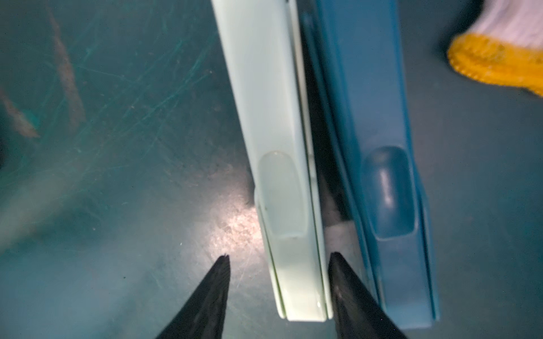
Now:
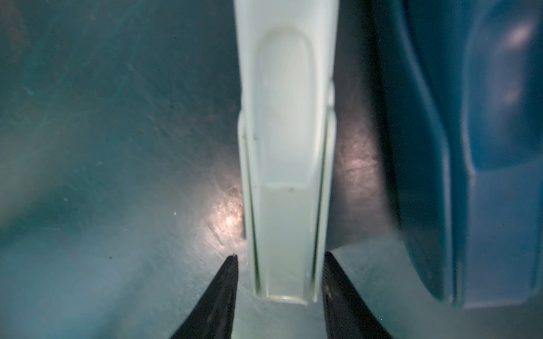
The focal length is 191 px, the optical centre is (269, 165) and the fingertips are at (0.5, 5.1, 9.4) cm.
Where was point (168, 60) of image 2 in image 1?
[183, 136]
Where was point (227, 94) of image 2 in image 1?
[224, 161]
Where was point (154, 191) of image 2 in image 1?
[165, 226]
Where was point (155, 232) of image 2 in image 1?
[163, 257]
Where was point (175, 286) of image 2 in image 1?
[177, 303]
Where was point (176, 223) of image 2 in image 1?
[180, 252]
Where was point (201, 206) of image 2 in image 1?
[202, 239]
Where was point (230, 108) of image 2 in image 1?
[227, 170]
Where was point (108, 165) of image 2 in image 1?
[131, 204]
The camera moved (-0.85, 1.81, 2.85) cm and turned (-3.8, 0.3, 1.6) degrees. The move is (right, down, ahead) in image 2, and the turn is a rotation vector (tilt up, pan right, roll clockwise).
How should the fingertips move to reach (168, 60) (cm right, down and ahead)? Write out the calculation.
Same point in image 1: (183, 136)
Lens distortion: small
Corrected for the turn = (183, 136) rotated by (3.8, -0.3, -1.6) degrees = (180, 125)
Disparity in y = 125 - 60 = 65 px
Pixels from centre = 125 - 165 = -40 px
Depth = (focal length * move down - pixels from centre * move ahead) / disparity = (191 * 1.81 - (-40) * 2.85) / 65 = (345.71 - (-114)) / 65 = 459.71 / 65 = 7.1 cm
Right of the camera: about -3.8 cm
Down from the camera: about -3.7 cm
From the fingertips = (right, down, depth) - fingertips = (-3.8, -3.7, 7.1) - (0.5, 5.1, 9.4) = (-4.3, -8.8, -2.3) cm
Would the fingertips close on that exact spot? no
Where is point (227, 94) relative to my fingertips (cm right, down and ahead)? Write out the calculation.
Same point in image 1: (224, 161)
Lens distortion: small, but non-square pixels can throw off triangulation
Estimated depth: about 7.7 cm
Right of the camera: about -1.7 cm
Down from the camera: about -2.7 cm
From the fingertips = (right, down, depth) - fingertips = (-1.7, -2.7, 7.7) - (0.5, 5.1, 9.4) = (-2.2, -7.8, -1.7) cm
Would the fingertips close on that exact spot? no
